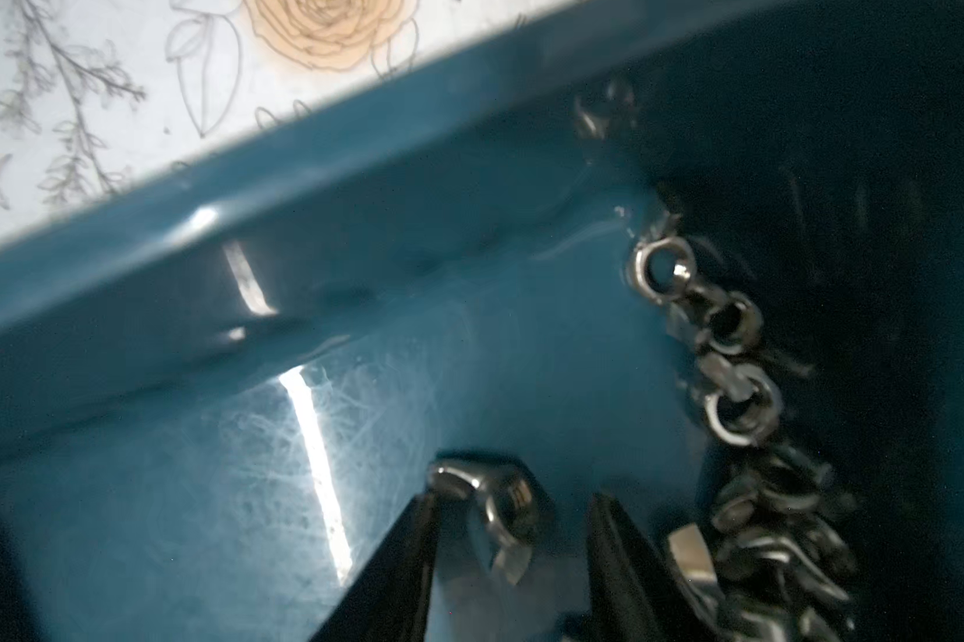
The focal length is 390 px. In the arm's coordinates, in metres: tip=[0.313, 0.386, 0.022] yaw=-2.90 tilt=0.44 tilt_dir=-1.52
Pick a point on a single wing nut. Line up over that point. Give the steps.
Single wing nut: pixel (504, 504)
Where the gripper would land: (513, 516)
Offset right in the picture ≈ -0.002 m
Offset up in the picture ≈ 0.004 m
Picture right, in the arm's axes = (cos(yaw), sin(yaw)) = (cos(-2.90), sin(-2.90)) = (-0.971, -0.239)
Picture up, in the arm's axes = (-sin(yaw), cos(yaw)) = (0.239, -0.971)
Move = offset right × picture right + offset up × picture up = -0.002 × (-0.971, -0.239) + 0.004 × (0.239, -0.971) = (0.003, -0.003) m
Target = tip + move = (0.313, 0.386) + (0.003, -0.003) = (0.316, 0.383) m
Distance to move = √(0.003² + (-0.003)²) = 0.004 m
Already lined up (within 0.02 m)? 0.004 < 0.02, so yes
